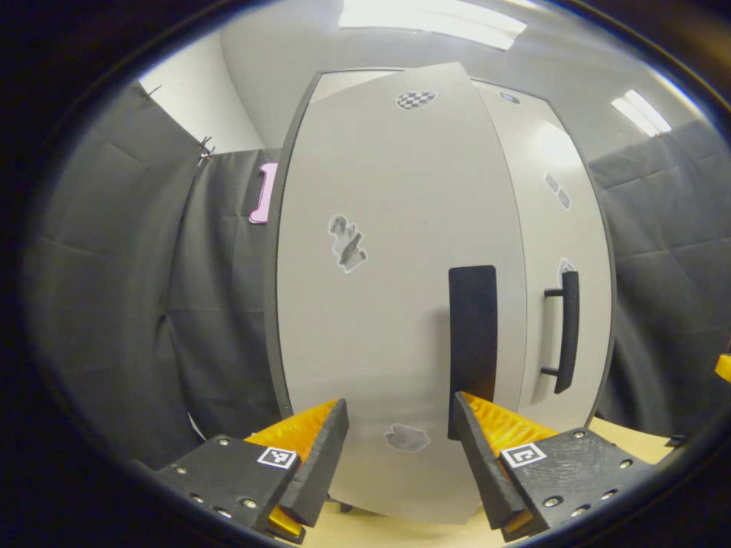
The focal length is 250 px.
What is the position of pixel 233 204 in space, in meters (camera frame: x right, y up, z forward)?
(-0.602, 0.350, 0.941)

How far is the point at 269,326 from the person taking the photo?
11.71 inches

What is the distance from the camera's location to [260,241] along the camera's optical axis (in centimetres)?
93.0

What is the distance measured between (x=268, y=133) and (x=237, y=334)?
242.2 cm

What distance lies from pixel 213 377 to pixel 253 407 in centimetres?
20.1

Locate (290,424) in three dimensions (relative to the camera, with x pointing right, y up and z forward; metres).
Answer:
(-0.043, -0.090, 0.102)

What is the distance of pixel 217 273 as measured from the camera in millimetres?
846

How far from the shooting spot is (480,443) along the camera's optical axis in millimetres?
72

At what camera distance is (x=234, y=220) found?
0.923 meters

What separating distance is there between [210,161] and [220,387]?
1.199 m

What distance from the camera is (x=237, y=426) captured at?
2.304 feet

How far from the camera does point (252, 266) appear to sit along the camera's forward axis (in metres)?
0.896

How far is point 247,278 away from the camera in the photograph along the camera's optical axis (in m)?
0.877

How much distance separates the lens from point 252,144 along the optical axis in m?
1.964

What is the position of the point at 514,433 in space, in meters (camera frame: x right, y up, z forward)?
(0.066, -0.085, 0.073)

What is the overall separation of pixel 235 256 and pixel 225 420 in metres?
0.765

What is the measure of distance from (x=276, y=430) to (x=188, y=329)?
93.6cm

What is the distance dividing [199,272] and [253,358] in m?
0.438
